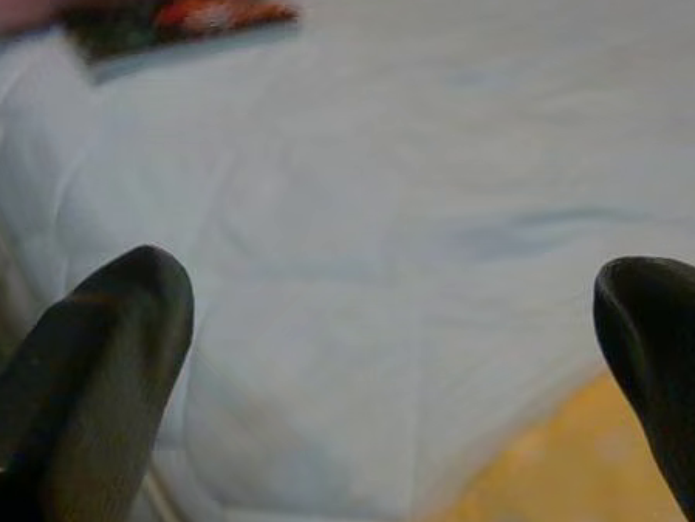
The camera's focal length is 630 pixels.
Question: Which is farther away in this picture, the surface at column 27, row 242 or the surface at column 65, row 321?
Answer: The surface at column 27, row 242

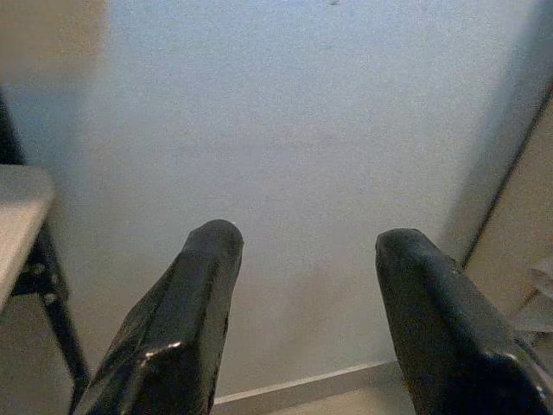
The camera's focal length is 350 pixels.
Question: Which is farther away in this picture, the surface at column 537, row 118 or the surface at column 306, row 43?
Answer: The surface at column 537, row 118

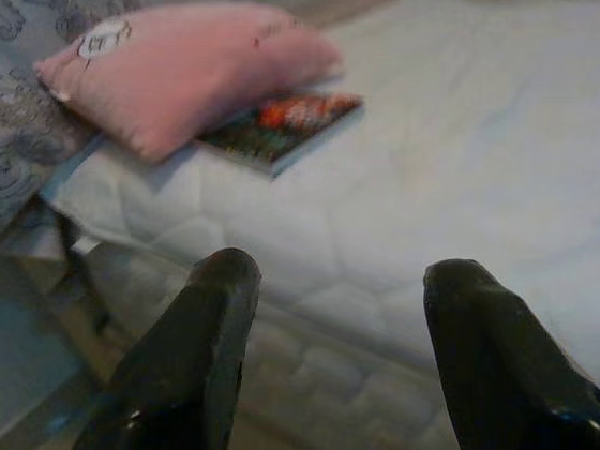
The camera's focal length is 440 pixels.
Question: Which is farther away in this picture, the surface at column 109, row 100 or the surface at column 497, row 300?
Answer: The surface at column 109, row 100

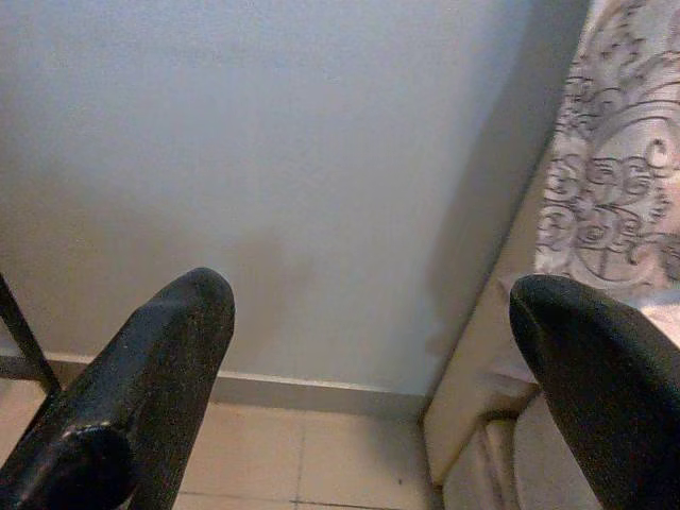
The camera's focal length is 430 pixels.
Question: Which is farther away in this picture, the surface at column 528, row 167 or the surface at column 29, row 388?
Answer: The surface at column 29, row 388

